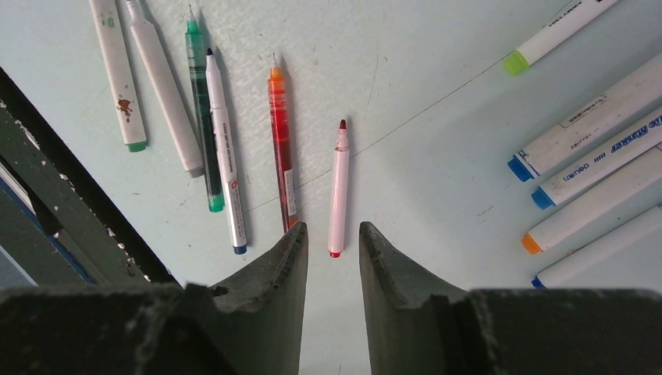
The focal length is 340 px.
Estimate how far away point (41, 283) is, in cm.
30.7
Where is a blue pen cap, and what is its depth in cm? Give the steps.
Position in the image: (517, 168)
Opposite edges: (511, 160), (528, 179)
Apparent size = sqrt((528 - 511)^2 + (179 - 160)^2) = 25 px
Real size ≈ 1.2 cm
Depth = focal length * real size / apparent size = 340 * 1.2 / 25 = 16.3 cm
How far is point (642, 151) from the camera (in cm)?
15.2
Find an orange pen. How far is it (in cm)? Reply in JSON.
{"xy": [276, 80], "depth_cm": 18.3}
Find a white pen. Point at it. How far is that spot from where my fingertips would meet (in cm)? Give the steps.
Where the fingertips would meet: pixel (332, 228), depth ≈ 14.9 cm
White pen: pixel (215, 83), depth ≈ 19.3 cm
Forward = object depth - fingertip depth = 19.3 - 14.9 = 4.4 cm
Right of the fingertips ≈ -6.8 cm
Down from the fingertips ≈ -7.8 cm
Distance = sqrt(forward^2 + right^2 + down^2) = sqrt(4.4^2 + (-6.8)^2 + (-7.8)^2) = 11.2 cm
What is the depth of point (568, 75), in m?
0.156
